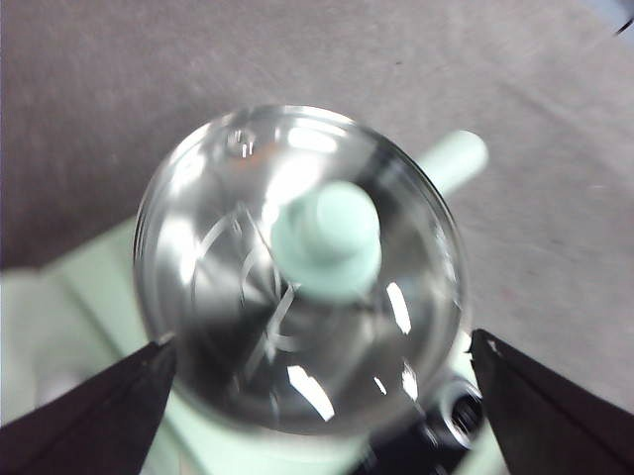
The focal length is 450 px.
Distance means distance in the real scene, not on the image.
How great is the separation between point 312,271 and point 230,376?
0.177ft

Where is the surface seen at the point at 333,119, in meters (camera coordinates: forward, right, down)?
(0.224, 0.004, -0.059)

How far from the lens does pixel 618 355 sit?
16.34 inches

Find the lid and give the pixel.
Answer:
(322, 341)

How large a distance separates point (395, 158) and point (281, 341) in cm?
11.1

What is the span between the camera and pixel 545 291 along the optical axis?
0.419m

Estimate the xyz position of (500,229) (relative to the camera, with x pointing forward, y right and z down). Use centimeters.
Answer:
(43.1, 16.8, -0.9)

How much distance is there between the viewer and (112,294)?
9.94 inches

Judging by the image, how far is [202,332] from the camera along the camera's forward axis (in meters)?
0.186

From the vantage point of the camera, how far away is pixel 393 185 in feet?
0.770

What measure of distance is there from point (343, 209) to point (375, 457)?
0.547 ft

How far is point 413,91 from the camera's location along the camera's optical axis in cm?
46.3

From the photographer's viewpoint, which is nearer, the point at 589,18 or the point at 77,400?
the point at 77,400

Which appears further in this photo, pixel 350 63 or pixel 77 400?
pixel 350 63

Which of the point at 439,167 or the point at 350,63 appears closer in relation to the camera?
the point at 439,167

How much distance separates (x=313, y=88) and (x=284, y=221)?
0.917ft

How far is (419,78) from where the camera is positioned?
47.3 centimetres

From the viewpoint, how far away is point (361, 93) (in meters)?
0.442
